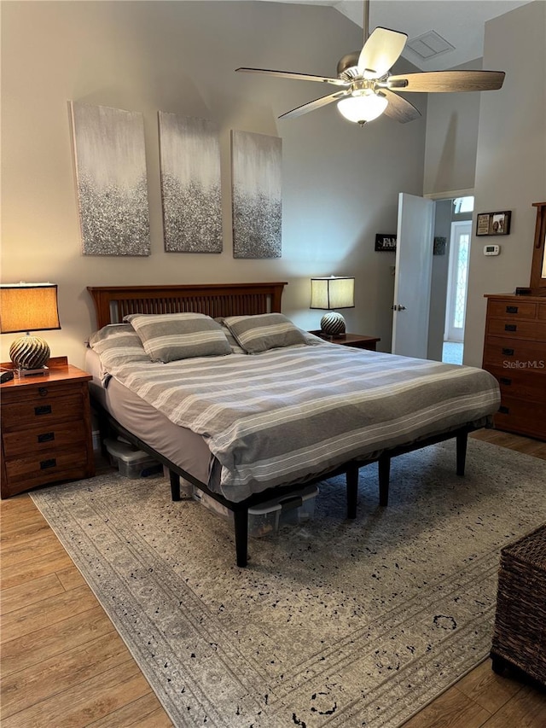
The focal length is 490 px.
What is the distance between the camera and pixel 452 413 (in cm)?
278

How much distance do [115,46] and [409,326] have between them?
3677mm

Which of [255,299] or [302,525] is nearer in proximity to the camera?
[302,525]

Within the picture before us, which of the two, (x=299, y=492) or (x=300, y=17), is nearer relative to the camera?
(x=299, y=492)

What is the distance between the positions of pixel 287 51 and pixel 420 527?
13.2ft

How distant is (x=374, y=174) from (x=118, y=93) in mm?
2750

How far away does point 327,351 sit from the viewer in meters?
3.71

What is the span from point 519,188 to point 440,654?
390 cm

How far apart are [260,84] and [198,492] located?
348cm

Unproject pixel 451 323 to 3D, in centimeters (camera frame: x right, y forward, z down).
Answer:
(319, 867, -72)

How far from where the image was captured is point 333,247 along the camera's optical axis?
4.98m

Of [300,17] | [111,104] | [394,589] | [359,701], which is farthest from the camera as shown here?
[300,17]

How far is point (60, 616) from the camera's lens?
6.30 ft

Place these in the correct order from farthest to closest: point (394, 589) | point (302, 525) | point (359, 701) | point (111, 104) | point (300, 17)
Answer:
point (300, 17) > point (111, 104) > point (302, 525) > point (394, 589) > point (359, 701)

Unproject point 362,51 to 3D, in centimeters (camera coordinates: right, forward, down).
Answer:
(41, 224, -144)

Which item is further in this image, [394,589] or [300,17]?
[300,17]

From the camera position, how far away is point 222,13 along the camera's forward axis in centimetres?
387

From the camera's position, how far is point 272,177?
4379 mm

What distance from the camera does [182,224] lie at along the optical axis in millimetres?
3904

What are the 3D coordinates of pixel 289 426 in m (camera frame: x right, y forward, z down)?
(0.07, 2.13, 0.27)

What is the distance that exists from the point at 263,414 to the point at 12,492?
1759 mm

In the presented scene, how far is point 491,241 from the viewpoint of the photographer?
4500mm

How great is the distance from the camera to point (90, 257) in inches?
139
